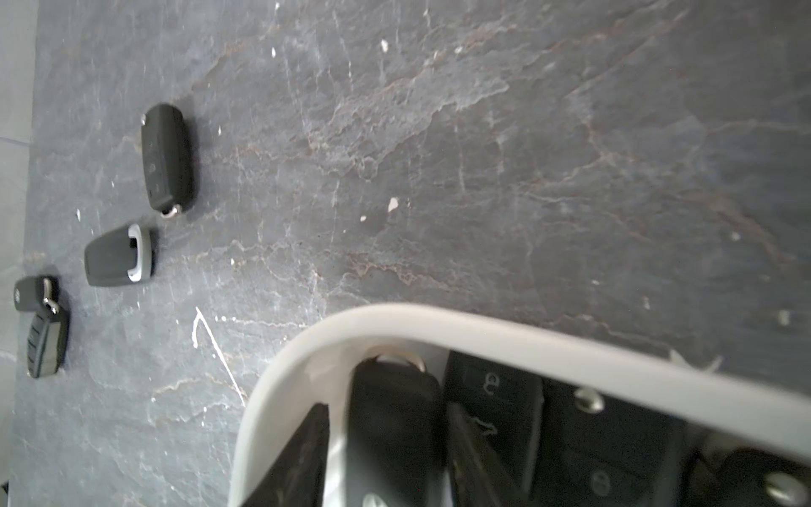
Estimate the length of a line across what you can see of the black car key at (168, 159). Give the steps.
True size: about 3.3 cm
Opposite edges: (142, 162), (190, 158)
Size in pixels = sqrt((190 - 142)^2 + (162 - 158)^2) = 48 px
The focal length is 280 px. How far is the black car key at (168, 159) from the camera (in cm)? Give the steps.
Distance from the camera = focal length * true size / size in pixels = 280 * 3.3 / 48 = 19.2 cm
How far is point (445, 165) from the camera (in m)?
0.116
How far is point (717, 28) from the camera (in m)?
0.082
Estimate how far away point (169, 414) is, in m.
0.204
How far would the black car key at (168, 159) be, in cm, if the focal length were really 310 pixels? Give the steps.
Distance from the camera = focal length * true size / size in pixels = 310 * 3.3 / 48 = 21.3 cm
